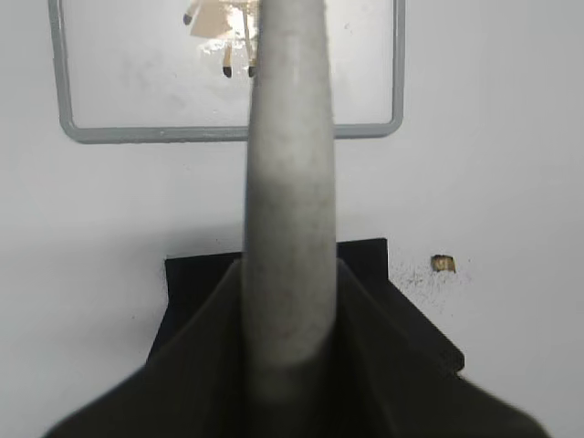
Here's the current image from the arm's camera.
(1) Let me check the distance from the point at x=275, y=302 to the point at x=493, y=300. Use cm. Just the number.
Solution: 30.7
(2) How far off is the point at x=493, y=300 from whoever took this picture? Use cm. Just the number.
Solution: 34.6
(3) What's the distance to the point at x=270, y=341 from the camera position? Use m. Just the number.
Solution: 0.088
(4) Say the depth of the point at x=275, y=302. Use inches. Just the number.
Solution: 3.4
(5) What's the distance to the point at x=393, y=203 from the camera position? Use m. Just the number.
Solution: 0.325
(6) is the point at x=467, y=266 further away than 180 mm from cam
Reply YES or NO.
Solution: YES
